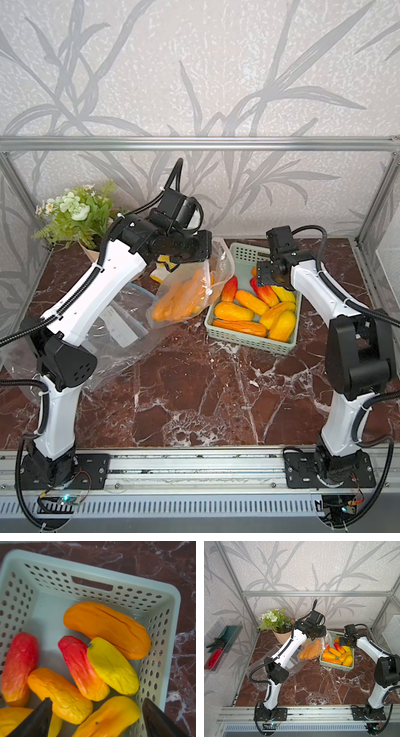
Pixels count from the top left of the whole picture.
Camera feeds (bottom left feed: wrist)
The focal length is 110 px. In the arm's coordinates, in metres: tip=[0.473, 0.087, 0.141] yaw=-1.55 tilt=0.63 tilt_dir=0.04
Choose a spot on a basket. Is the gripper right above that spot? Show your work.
Basket: at (95, 574)
Where the gripper would land: (97, 682)
Error right in the image: about -0.003 m
Error up in the image: about 0.147 m
Image right, in the arm's axes = (cos(yaw), sin(yaw)) = (cos(-1.55), sin(-1.55)) = (0.021, -1.000)
Image up, in the arm's axes = (-sin(yaw), cos(yaw)) = (1.000, 0.021)
Move = error right * image right + error up * image up = -0.003 * (0.021, -1.000) + 0.147 * (1.000, 0.021) = (0.147, 0.006) m
New position = tip + move = (0.473, 0.087) + (0.147, 0.006) = (0.620, 0.093) m
Length of the move = sqrt(0.147^2 + 0.006^2) = 0.147 m
Lined up (within 0.02 m)? 0.147 >= 0.02, so no
